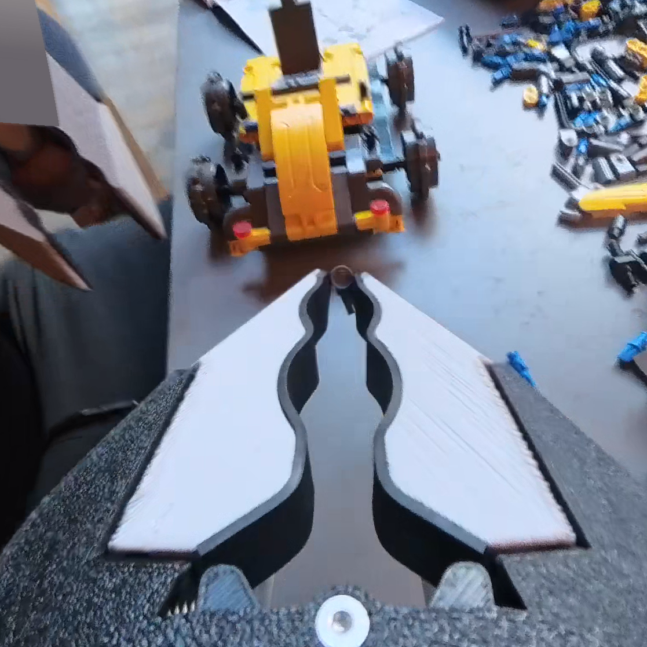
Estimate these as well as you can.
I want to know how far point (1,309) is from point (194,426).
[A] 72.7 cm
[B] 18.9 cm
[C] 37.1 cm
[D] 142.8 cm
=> C
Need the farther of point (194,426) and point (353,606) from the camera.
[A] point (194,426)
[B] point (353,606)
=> A
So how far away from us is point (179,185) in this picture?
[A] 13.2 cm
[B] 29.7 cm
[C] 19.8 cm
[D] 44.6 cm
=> B
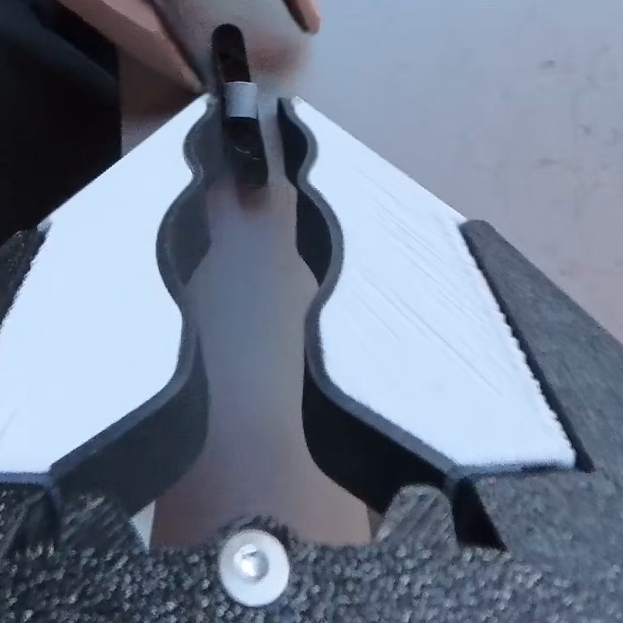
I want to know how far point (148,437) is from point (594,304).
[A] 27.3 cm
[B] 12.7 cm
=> B
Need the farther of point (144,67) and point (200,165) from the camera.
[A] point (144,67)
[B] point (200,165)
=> A
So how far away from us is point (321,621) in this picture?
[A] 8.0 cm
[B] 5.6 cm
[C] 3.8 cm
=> B
